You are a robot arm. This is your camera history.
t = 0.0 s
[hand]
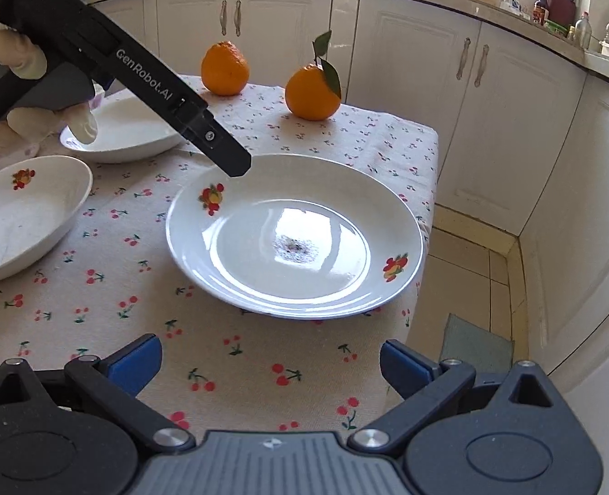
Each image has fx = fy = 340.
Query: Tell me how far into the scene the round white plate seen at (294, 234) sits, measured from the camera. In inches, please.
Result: 10.4 in
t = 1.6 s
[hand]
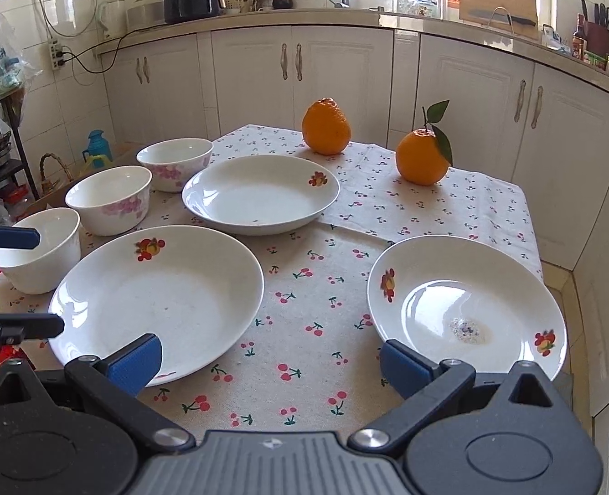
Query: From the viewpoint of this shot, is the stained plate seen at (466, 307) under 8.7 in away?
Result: No
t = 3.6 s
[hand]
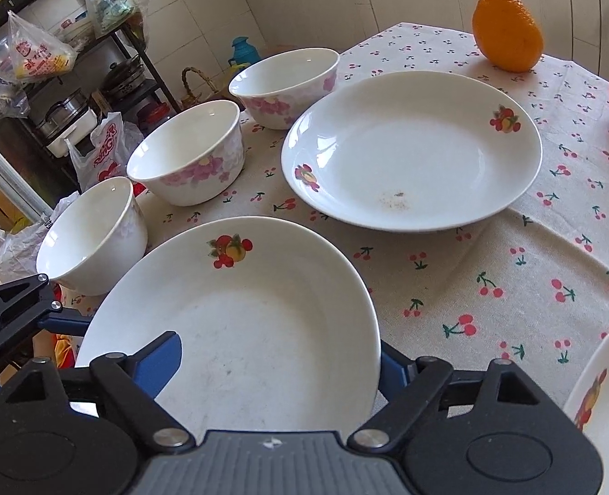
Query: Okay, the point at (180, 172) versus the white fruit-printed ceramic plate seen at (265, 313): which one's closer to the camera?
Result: The white fruit-printed ceramic plate seen at (265, 313)
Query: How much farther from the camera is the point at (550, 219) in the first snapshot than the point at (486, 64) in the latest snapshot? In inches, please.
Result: 21.9 in
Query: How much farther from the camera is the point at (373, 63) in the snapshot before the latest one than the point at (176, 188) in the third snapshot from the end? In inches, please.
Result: 28.0 in
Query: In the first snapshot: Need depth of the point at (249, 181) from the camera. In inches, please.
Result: 11.5 in
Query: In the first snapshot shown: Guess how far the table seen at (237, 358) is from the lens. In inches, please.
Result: 7.2 in
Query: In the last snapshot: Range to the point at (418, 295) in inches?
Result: 6.9 in
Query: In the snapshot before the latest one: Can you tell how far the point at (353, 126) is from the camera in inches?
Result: 46.6 in
